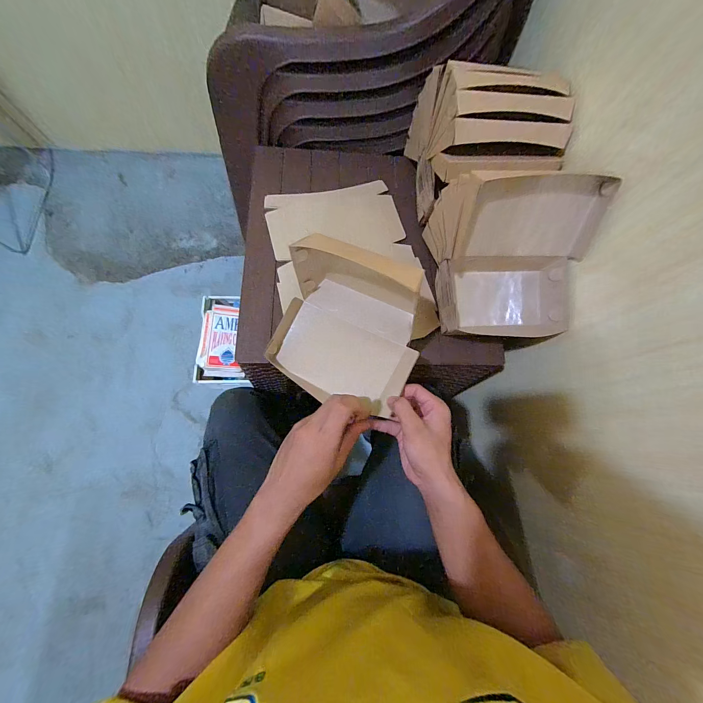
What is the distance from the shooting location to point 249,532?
0.318 metres

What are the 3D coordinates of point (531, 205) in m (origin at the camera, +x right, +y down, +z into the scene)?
(0.247, -0.199, 0.409)

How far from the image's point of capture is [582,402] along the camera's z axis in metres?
0.440

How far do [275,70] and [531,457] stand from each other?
0.847m

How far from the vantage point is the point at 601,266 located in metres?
0.397

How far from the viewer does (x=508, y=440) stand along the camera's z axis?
0.614 metres

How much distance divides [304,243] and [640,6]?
490mm

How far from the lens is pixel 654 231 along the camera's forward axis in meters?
0.337

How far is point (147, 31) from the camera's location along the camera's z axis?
102.0 cm

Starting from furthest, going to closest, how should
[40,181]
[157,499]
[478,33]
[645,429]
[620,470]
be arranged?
[40,181] → [157,499] → [478,33] → [620,470] → [645,429]

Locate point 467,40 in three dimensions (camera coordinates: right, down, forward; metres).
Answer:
(0.193, -0.517, 0.496)

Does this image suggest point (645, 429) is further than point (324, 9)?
No

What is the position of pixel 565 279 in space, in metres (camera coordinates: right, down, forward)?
(0.326, -0.110, 0.455)

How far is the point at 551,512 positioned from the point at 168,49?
1.756 m

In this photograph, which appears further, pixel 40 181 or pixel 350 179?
pixel 40 181

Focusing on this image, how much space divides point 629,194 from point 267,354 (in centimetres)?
51.1

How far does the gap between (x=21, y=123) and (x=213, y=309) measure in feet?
3.726

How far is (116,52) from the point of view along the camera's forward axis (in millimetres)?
1071

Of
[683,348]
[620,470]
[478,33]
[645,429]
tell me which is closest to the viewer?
[683,348]

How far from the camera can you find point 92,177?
122.0 centimetres

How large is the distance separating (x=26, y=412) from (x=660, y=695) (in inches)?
61.22

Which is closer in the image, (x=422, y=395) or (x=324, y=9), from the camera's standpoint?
(x=422, y=395)

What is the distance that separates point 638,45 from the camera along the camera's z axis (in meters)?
0.357
